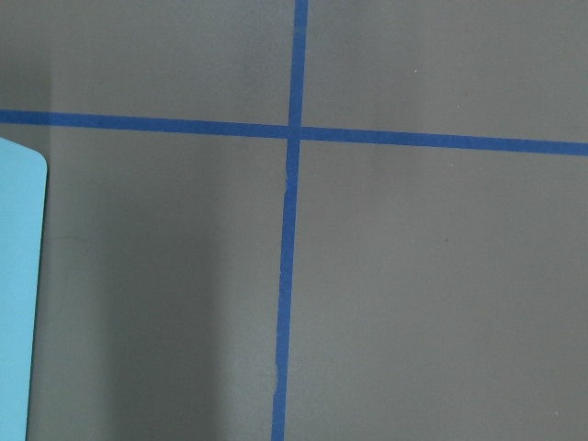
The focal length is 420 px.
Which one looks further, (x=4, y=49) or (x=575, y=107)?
(x=575, y=107)

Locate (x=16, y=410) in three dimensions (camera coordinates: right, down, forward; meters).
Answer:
(-0.207, 0.143, 0.314)

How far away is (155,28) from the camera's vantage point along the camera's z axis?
0.336m

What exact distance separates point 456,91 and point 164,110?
0.237 m

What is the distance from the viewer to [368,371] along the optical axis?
0.353m

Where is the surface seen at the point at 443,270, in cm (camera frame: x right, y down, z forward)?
(12.4, 4.3, 35.3)

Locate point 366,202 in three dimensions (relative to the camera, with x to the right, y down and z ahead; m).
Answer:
(0.059, -0.013, 0.348)

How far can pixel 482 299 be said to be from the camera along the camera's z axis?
35.5cm

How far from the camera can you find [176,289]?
343 mm

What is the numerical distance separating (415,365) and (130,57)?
1.121 feet

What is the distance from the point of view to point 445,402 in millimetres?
356

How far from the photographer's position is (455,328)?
1.164 ft

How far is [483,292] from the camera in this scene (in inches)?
13.97

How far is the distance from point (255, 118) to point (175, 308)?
0.167 meters

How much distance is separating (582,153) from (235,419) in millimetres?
364

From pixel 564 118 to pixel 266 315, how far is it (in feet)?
0.975

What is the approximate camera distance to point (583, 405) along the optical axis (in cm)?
36.2

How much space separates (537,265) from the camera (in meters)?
0.356

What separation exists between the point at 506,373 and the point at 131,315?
316 mm
